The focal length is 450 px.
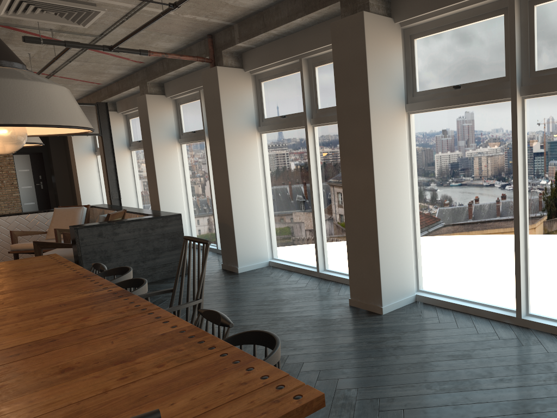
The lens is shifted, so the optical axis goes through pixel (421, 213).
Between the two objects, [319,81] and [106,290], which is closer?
[106,290]

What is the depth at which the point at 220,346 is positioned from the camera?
5.48 feet

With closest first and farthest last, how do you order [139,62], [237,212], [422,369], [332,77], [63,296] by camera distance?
[63,296] → [422,369] → [332,77] → [237,212] → [139,62]

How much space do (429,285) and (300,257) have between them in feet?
7.41

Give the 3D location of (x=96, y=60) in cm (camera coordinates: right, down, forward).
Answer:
(-494, -232, 686)

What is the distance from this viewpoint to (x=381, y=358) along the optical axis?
3275 millimetres

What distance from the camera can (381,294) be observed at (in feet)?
13.6

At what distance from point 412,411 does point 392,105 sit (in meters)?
2.63

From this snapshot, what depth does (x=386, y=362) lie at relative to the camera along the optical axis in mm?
3203

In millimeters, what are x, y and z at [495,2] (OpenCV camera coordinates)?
(575, -1673, 3588)

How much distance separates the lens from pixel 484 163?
12.7 feet

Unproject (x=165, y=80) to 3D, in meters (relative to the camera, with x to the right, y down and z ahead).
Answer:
(-4.27, -2.21, 7.52)

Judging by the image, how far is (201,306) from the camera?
258cm

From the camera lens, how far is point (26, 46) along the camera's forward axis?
19.3 ft

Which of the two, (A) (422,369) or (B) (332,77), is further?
(B) (332,77)

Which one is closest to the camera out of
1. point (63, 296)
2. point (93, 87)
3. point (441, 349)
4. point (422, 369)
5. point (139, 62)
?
point (63, 296)

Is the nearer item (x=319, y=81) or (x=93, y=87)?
(x=319, y=81)

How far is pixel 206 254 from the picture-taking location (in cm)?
256

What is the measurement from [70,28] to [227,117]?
189 cm

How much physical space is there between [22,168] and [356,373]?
51.4 ft

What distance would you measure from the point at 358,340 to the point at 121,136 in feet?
29.4

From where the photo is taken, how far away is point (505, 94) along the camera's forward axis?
3601 millimetres

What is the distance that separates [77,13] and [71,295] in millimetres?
2563
